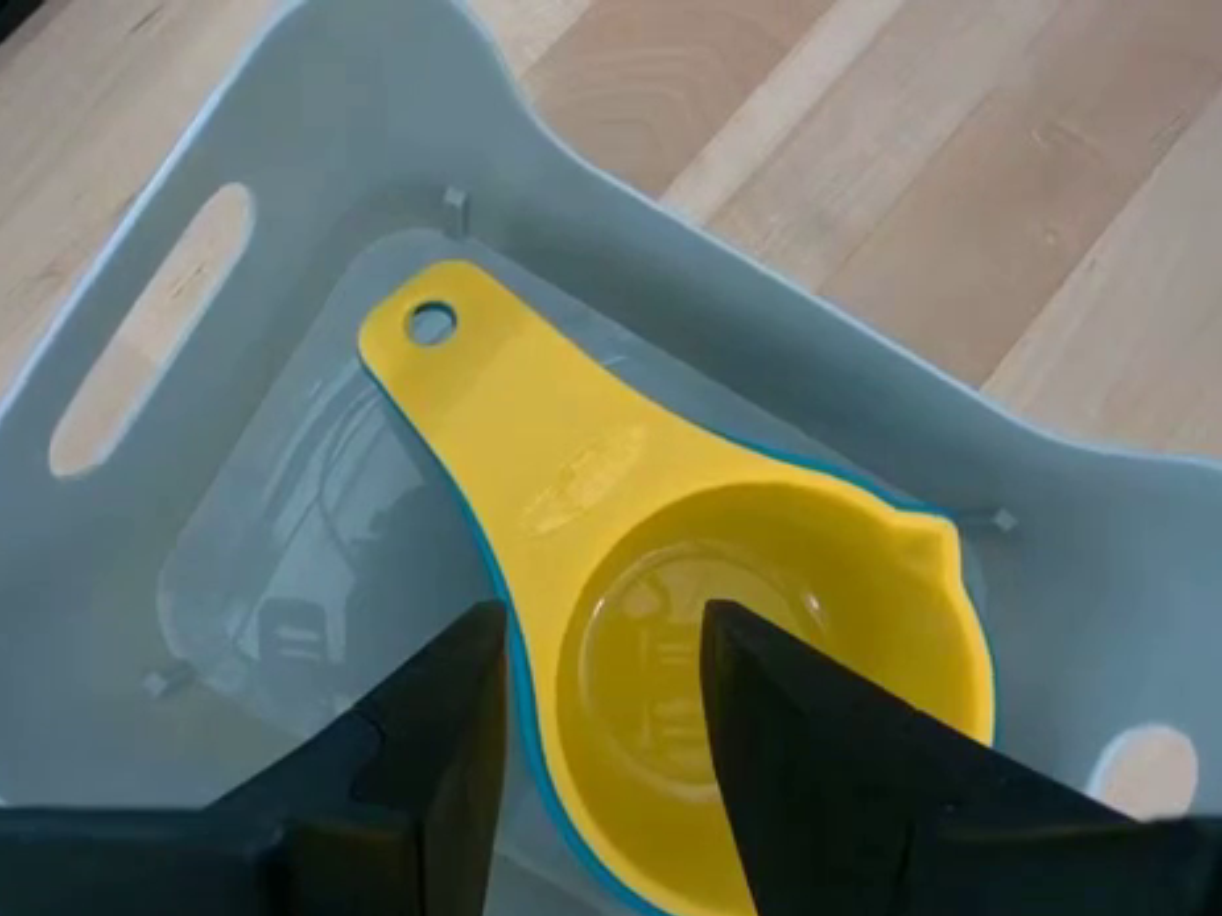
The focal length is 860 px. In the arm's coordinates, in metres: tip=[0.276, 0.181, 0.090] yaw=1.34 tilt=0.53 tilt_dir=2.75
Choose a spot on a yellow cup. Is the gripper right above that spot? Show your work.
Yellow cup: at (640, 518)
Spot straight below the gripper: (560, 632)
Gap right in the picture ≈ 0.014 m
Gap up in the picture ≈ 0.020 m
Picture right, in the arm's axes = (cos(yaw), sin(yaw)) = (cos(1.34), sin(1.34)) = (0.229, 0.973)
Picture up, in the arm's axes = (-sin(yaw), cos(yaw)) = (-0.973, 0.229)
Move = gap right × picture right + gap up × picture up = 0.014 × (0.229, 0.973) + 0.020 × (-0.973, 0.229) = (-0.016, 0.018) m
Goal = tip + move = (0.276, 0.181) + (-0.016, 0.018) = (0.260, 0.199) m
Distance to move = √((-0.016)² + 0.018²) = 0.024 m
Lined up (within 0.02 m)? 0.024 ≥ 0.02, so no
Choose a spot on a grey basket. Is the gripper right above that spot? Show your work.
Grey basket: at (254, 553)
Spot straight below the gripper: (560, 632)
Gap right in the picture ≈ -0.064 m
Gap up in the picture ≈ 0.018 m
Picture right, in the arm's axes = (cos(yaw), sin(yaw)) = (cos(1.34), sin(1.34)) = (0.229, 0.973)
Picture up, in the arm's axes = (-sin(yaw), cos(yaw)) = (-0.973, 0.229)
Move = gap right × picture right + gap up × picture up = -0.064 × (0.229, 0.973) + 0.018 × (-0.973, 0.229) = (-0.032, -0.058) m
Goal = tip + move = (0.276, 0.181) + (-0.032, -0.058) = (0.244, 0.123) m
Distance to move = √((-0.032)² + (-0.058)²) = 0.066 m
Lined up (within 0.02 m)? 0.066 ≥ 0.02, so no
